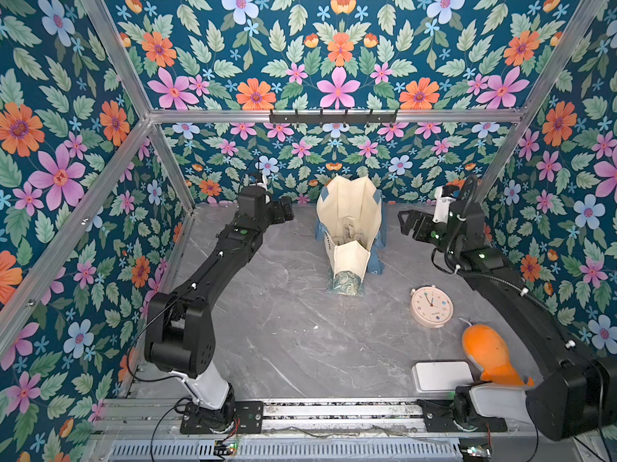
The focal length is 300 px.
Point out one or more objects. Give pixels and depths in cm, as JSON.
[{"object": "black hook rail", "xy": [311, 118], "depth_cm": 93.9}, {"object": "white rectangular box", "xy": [429, 376], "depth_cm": 78.5}, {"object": "pink round alarm clock", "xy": [431, 306], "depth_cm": 92.5}]
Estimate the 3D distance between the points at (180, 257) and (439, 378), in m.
0.930
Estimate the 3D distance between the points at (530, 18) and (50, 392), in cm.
143.5
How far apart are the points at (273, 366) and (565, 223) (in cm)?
90.4
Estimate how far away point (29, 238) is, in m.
0.593
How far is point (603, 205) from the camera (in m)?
0.713
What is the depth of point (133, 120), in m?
0.910
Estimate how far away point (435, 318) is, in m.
0.895
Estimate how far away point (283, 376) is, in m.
0.829
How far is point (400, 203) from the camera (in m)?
1.276
